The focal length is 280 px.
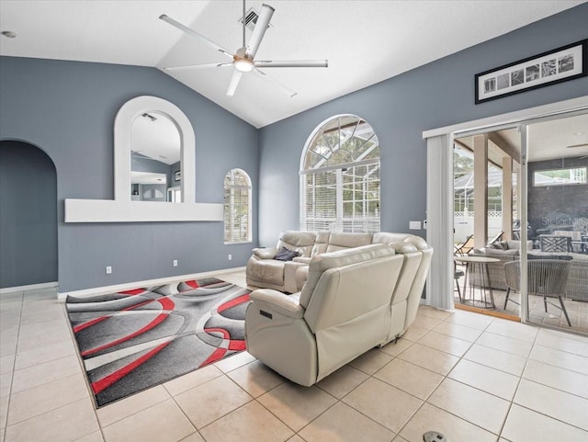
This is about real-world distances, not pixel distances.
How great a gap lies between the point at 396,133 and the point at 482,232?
7.07 feet

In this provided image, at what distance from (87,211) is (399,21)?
528 cm

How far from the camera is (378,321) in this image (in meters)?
2.46

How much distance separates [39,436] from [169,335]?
1377 mm

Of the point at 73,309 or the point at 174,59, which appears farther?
the point at 174,59

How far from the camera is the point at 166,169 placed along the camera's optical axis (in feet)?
33.5

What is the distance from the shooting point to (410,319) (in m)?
2.97

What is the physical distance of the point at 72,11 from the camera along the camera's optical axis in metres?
3.46

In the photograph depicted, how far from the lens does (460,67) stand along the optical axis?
3.71 meters

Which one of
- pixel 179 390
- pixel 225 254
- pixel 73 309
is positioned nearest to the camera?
pixel 179 390

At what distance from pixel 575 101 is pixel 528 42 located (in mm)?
876

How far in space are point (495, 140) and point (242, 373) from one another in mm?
4874

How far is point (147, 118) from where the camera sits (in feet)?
21.5

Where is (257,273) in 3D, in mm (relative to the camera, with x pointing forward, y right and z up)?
(4938, -634, -915)

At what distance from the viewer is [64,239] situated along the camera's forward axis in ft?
14.8

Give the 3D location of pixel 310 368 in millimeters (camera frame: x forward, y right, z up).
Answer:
(1911, 109, -994)

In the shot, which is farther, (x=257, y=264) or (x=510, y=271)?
(x=257, y=264)

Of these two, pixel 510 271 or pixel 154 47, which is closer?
pixel 510 271

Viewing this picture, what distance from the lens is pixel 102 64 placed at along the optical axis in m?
4.80

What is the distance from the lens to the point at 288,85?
5125 millimetres

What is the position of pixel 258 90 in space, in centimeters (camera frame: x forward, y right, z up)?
(550, -69, 254)

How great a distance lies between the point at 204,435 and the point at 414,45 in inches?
182

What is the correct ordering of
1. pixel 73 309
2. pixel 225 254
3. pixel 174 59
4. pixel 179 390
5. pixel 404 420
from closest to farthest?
pixel 404 420, pixel 179 390, pixel 73 309, pixel 174 59, pixel 225 254
